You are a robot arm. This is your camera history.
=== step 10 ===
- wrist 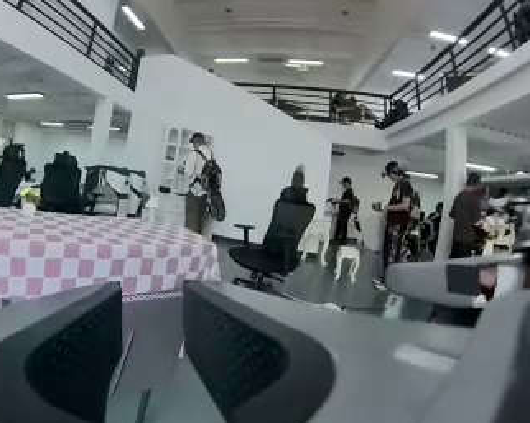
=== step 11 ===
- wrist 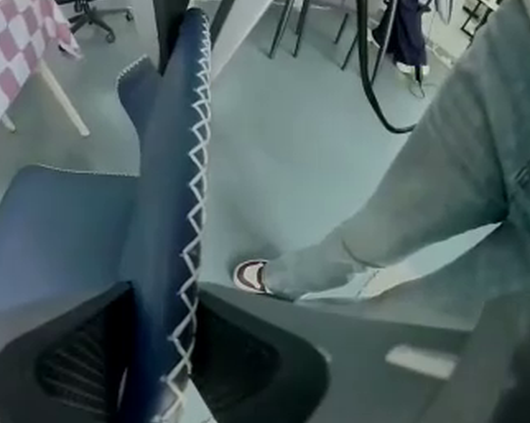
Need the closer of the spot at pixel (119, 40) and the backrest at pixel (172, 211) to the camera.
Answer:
the backrest at pixel (172, 211)
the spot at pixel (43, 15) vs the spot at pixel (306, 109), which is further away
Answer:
the spot at pixel (306, 109)
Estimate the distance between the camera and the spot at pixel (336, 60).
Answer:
~1.62 meters
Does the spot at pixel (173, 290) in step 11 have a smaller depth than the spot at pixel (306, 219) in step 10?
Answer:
yes
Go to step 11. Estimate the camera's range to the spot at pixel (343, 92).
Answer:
~1.48 meters
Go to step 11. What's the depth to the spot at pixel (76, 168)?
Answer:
~0.88 meters
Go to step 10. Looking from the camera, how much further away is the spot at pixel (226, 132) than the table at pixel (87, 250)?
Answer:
~3.43 meters
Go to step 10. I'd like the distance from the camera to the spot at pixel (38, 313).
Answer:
~0.06 meters
